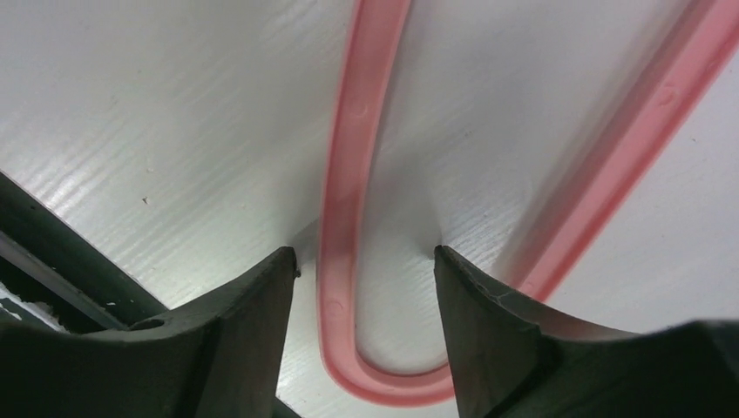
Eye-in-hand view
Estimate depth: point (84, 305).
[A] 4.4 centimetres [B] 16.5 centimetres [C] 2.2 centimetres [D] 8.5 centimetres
B
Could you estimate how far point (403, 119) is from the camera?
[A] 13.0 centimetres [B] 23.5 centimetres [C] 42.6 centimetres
A
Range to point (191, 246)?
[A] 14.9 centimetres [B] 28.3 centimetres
A
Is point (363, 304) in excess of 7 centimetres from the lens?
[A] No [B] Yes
B
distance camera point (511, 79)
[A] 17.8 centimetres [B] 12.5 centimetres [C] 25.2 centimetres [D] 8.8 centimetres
B
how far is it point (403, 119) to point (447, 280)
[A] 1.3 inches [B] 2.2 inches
B
